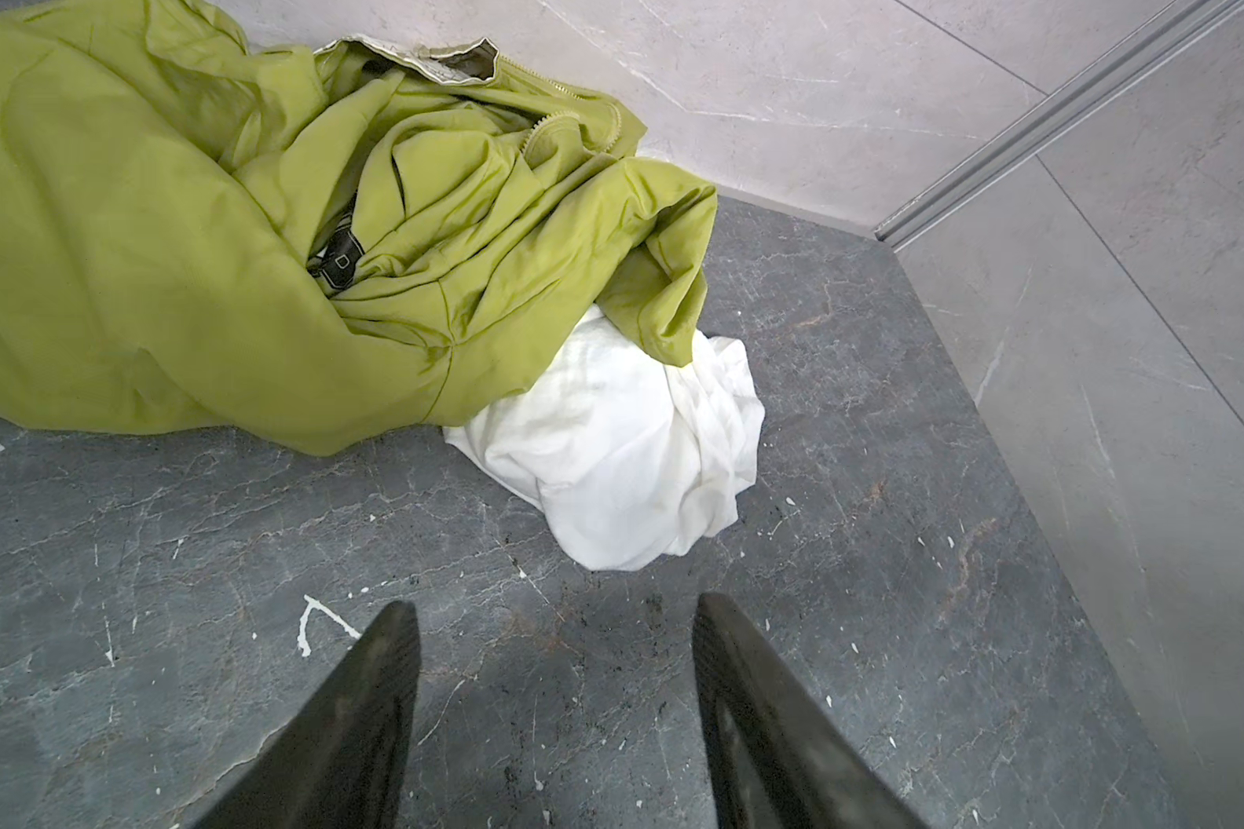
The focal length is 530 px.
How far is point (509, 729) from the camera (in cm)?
27.6
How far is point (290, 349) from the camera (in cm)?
25.8
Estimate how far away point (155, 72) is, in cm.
31.0
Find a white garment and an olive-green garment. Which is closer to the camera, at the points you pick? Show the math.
White garment: at (626, 444), depth ≈ 32.9 cm
Olive-green garment: at (86, 183), depth ≈ 24.4 cm
Compare the depths: 24.4 < 32.9
Closer: olive-green garment
